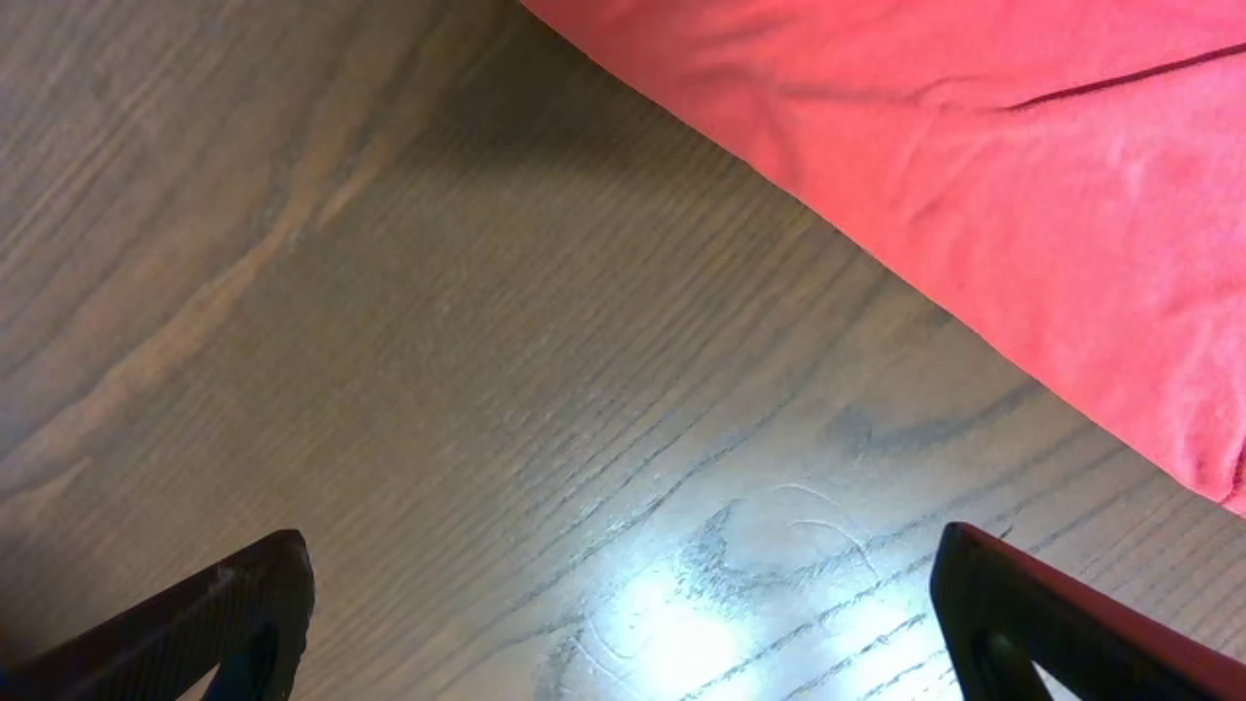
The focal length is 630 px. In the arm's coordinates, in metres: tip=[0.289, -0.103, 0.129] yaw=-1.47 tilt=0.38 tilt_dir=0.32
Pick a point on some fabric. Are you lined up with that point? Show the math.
Fabric: pixel (1005, 135)
Going straight down, the gripper lands at: (651, 420)
Error right in the picture ≈ 0.119 m
Error up in the picture ≈ 0.100 m
Picture right, in the arm's axes = (cos(yaw), sin(yaw)) = (cos(-1.47), sin(-1.47)) = (0.101, -0.995)
Picture up, in the arm's axes = (-sin(yaw), cos(yaw)) = (0.995, 0.101)
Move = error right × picture right + error up × picture up = 0.119 × (0.101, -0.995) + 0.100 × (0.995, 0.101) = (0.112, -0.108) m
Target = tip + move = (0.289, -0.103) + (0.112, -0.108) = (0.401, -0.211) m
Length of the move = √(0.112² + (-0.108)²) = 0.156 m
Lined up (within 0.02 m)? 0.156 ≥ 0.02, so no
